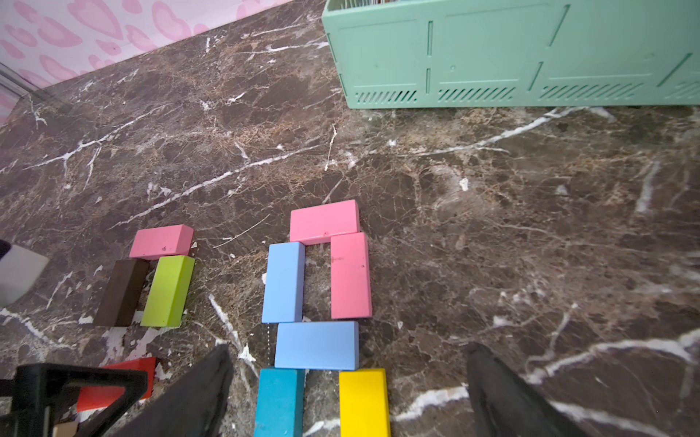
(1) How much is the width of the green block near [173, 270]? Round it.
Solution: 3 centimetres
(2) Let me know whether the pink wooden block near [168, 240] exceeds 2 centimetres in width. True or false?
Solution: True
(3) From this photo, how wide is the dark brown block near [120, 301]? Round it.
Solution: 3 centimetres
